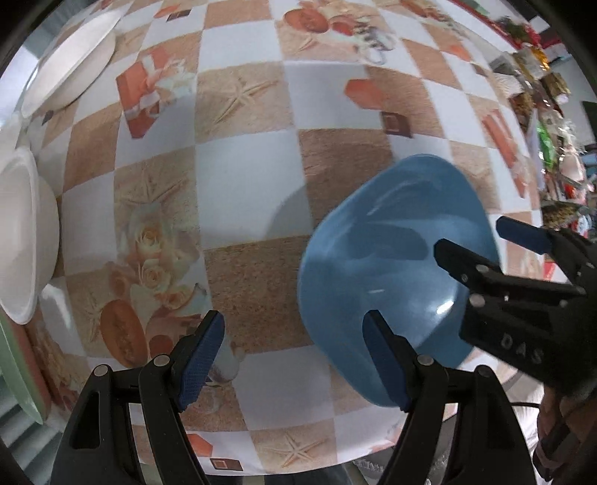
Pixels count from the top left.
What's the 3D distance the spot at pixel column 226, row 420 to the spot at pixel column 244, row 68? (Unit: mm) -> They're about 265 millimeters apart.
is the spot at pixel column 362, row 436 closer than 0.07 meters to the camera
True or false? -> false
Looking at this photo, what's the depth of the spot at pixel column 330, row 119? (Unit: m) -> About 0.135 meters from the camera.
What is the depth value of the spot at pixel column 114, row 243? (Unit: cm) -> Somewhere near 12.2 centimeters.
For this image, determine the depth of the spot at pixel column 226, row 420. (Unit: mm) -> Roughly 136 millimeters from the viewpoint.
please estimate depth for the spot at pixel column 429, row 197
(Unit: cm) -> Depth: 14.6 centimeters.
